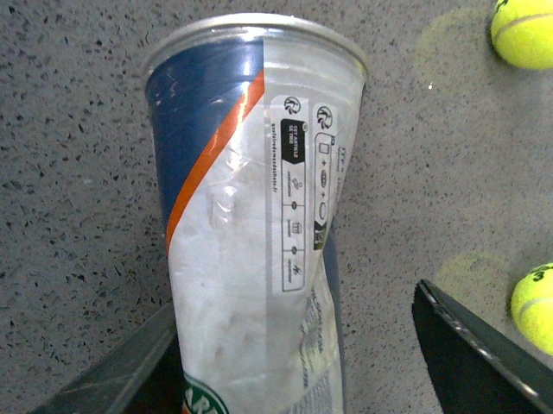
What depth would a depth sensor at the camera report for the tennis can @ (251,216)?
Around 0.067 metres.
what depth is the spot at pixel (155,326) at
Around 0.075 metres.
Which is the closer of the two, the spot at pixel (249,352) or the spot at pixel (79,210)?
The spot at pixel (249,352).
What's the distance from my viewpoint to the spot at pixel (60,279)?
Around 0.125 metres.
How far off is the spot at pixel (22,307) from whoever took this picture?
Around 0.120 metres.
Depth of the spot at pixel (530,343) from the viewer?
Around 0.272 metres.
